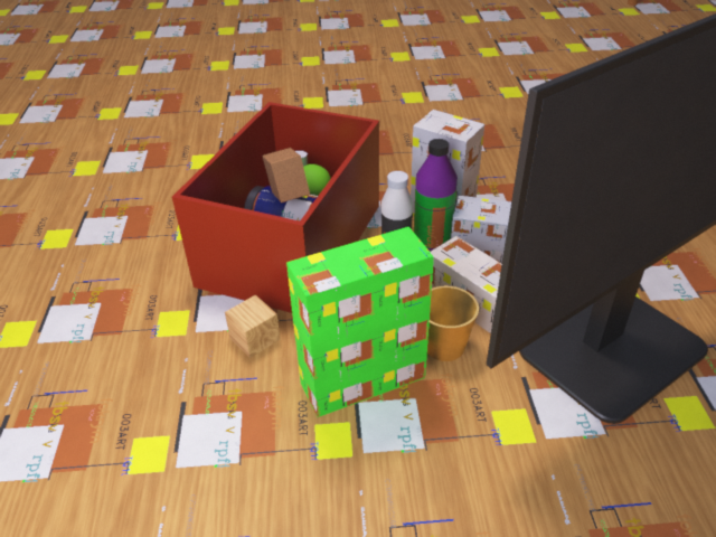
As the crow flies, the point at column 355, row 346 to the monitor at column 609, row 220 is 12.5 inches.
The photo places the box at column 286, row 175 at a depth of 38.8 inches.
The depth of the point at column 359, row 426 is 33.3 inches.
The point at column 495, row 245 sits 41.7 inches from the camera.
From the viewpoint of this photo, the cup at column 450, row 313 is 37.1 inches away.
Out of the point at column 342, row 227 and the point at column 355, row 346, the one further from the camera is the point at column 342, row 227.
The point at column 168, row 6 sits 78.5 inches from the camera.
